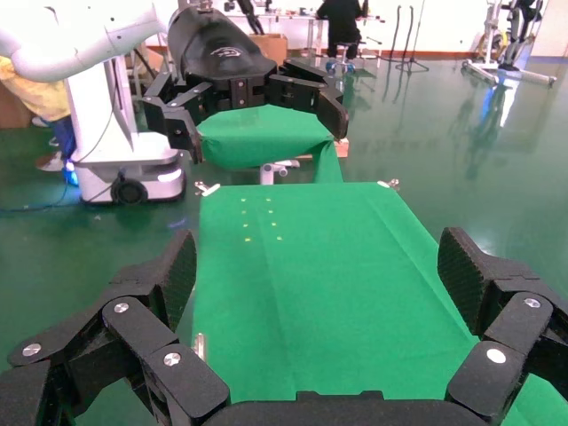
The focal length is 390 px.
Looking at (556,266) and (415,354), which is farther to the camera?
(556,266)

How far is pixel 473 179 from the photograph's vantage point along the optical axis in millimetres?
2319

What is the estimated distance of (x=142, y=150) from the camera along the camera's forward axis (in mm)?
1899

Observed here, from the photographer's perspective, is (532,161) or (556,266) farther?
(532,161)

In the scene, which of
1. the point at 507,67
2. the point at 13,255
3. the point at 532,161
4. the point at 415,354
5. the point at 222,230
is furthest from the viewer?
the point at 507,67

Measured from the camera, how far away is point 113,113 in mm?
1771

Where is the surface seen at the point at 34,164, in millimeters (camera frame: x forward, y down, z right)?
(2399, -297, -1532)

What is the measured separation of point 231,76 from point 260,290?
0.530 m

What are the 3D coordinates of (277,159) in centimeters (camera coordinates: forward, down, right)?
(148.3, -20.5, -2.5)

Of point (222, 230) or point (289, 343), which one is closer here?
point (289, 343)

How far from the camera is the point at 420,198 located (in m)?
2.151

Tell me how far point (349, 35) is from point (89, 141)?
3.286m

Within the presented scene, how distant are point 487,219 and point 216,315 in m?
1.732

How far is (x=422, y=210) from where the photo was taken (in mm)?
2047

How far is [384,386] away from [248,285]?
0.323 m

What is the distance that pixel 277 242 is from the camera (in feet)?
2.949

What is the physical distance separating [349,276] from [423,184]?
1678mm

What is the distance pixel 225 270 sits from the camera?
82.2 centimetres

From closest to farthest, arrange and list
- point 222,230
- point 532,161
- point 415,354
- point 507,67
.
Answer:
point 415,354
point 222,230
point 532,161
point 507,67

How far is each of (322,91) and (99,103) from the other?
1718 mm

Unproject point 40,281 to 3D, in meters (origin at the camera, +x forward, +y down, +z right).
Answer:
(1.502, 0.266, -0.939)

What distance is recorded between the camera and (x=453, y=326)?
2.227ft

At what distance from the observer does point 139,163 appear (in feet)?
6.075
